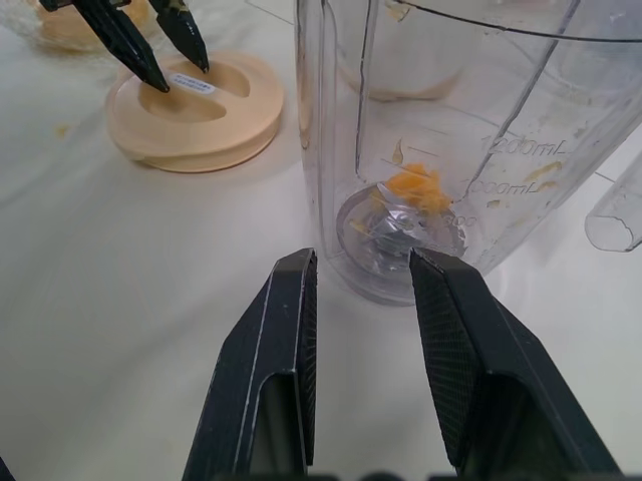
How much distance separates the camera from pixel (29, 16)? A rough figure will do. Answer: 0.34m.
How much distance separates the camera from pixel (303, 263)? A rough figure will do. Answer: 0.08m.
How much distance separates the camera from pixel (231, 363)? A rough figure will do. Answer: 0.06m.
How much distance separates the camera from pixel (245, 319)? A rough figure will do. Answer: 0.07m.
